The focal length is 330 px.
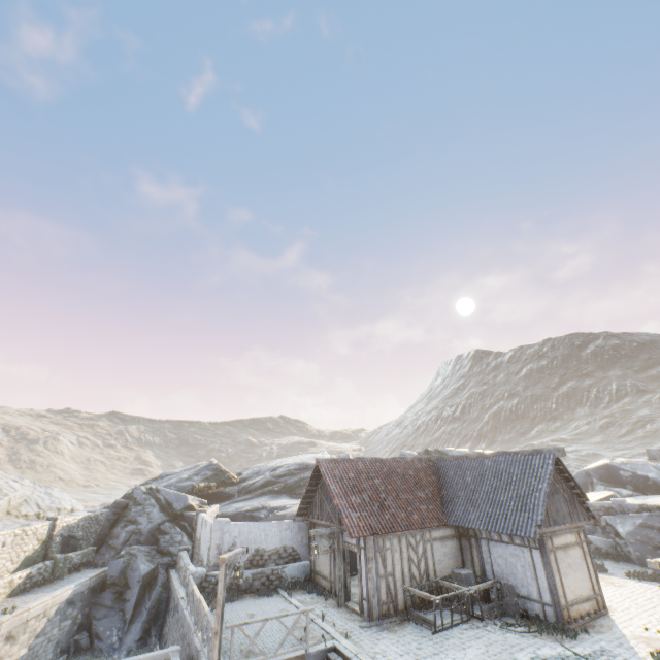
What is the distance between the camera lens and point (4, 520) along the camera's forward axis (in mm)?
22578

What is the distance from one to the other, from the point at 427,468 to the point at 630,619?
9239 millimetres

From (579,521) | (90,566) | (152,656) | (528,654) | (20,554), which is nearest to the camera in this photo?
(528,654)

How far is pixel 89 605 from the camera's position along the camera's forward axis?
62.2ft

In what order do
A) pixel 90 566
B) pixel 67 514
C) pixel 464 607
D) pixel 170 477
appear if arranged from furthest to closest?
pixel 170 477
pixel 67 514
pixel 90 566
pixel 464 607

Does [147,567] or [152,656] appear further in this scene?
[147,567]

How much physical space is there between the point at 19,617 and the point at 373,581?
15450 mm

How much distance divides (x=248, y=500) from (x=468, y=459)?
20.6 metres

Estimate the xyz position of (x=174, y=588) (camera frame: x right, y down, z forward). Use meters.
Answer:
(-8.25, 13.72, 17.53)

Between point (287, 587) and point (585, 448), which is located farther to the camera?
point (585, 448)

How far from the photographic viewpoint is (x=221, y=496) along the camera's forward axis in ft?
99.9

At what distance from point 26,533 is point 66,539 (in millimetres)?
3738

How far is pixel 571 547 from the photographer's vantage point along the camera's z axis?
13.4m

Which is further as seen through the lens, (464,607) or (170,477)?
(170,477)

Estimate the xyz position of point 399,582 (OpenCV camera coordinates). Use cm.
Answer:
(289, 1046, 1370)

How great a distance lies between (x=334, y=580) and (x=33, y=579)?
16.9 m

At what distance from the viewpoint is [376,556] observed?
13.6 m

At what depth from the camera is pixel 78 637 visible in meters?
17.8

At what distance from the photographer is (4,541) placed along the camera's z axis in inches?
682

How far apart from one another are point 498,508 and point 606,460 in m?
25.0

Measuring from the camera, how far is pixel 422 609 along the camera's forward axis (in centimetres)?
1329

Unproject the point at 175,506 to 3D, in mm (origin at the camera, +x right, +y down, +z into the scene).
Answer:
(-11483, 13172, 24578)

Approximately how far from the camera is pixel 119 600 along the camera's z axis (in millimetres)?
19266
